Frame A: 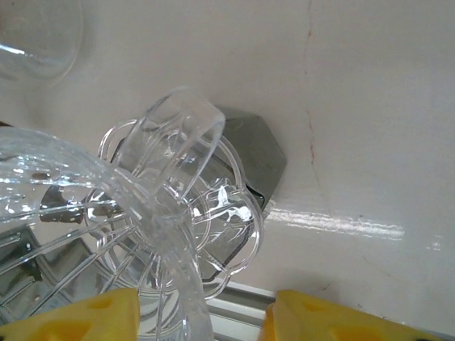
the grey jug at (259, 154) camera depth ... 23.2 cm
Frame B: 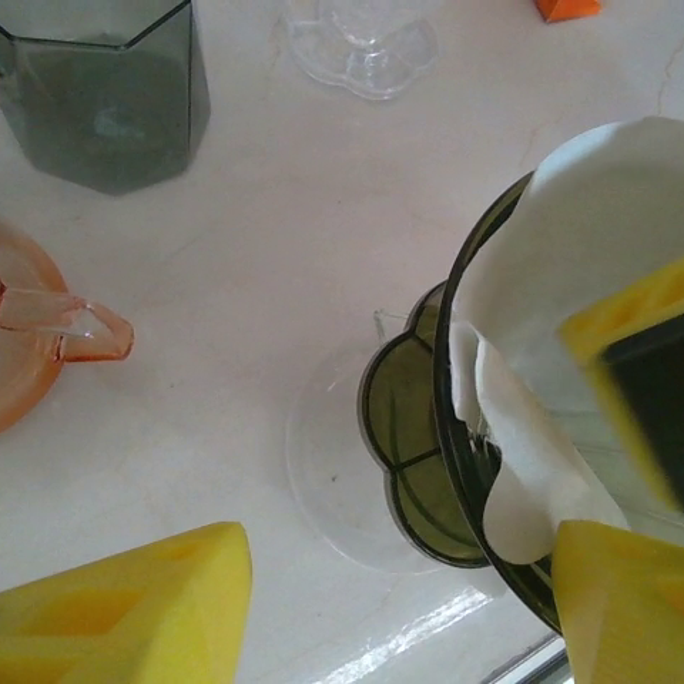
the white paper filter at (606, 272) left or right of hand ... right
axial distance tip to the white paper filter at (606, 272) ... 5.7 cm
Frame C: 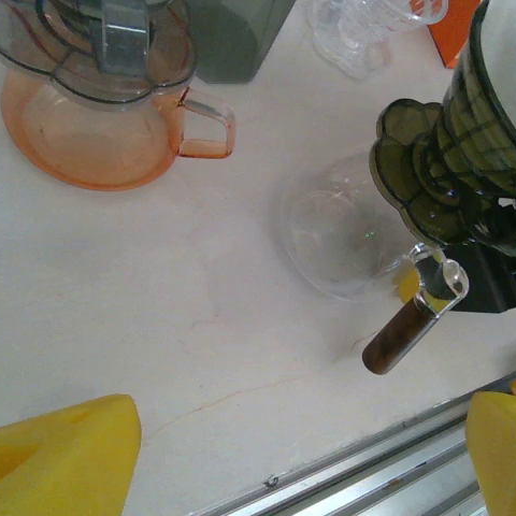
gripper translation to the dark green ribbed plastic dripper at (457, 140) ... right 7.6 cm; up 3.4 cm; forward 14.2 cm
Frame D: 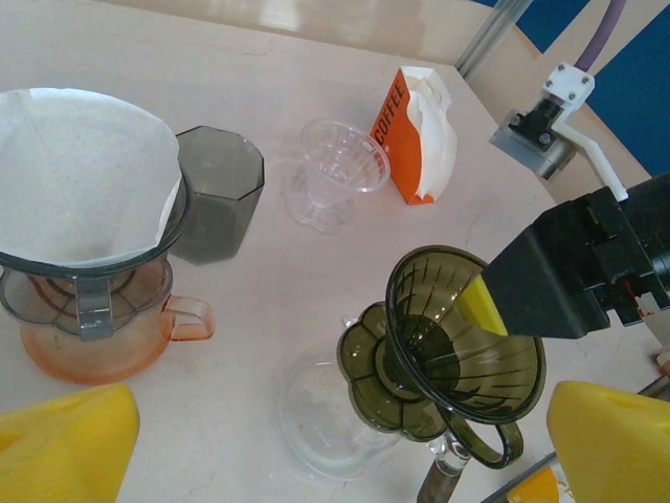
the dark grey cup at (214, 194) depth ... 32.2 cm
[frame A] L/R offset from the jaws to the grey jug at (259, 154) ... right 3.9 cm
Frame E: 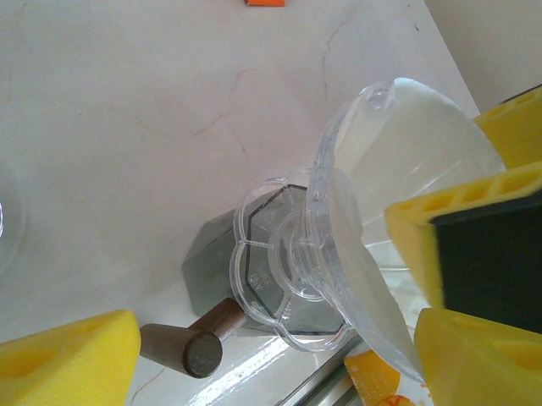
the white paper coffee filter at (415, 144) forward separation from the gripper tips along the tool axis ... 6.9 cm
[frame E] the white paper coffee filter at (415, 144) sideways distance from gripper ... right 5.9 cm
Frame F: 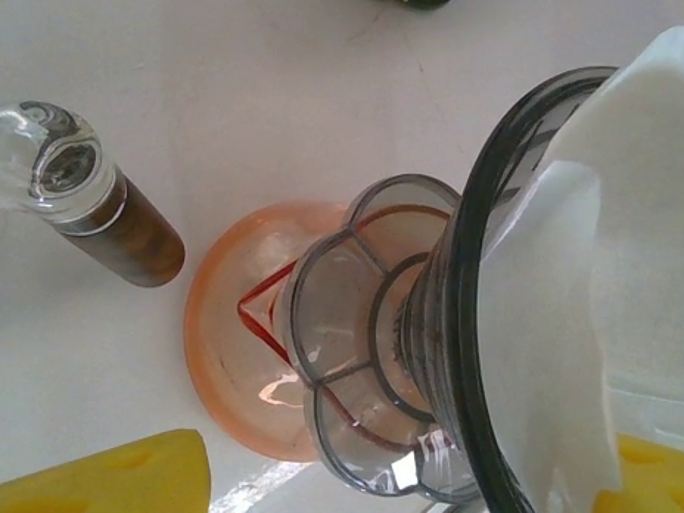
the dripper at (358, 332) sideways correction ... left 0.6 cm
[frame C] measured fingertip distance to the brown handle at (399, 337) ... 17.7 cm
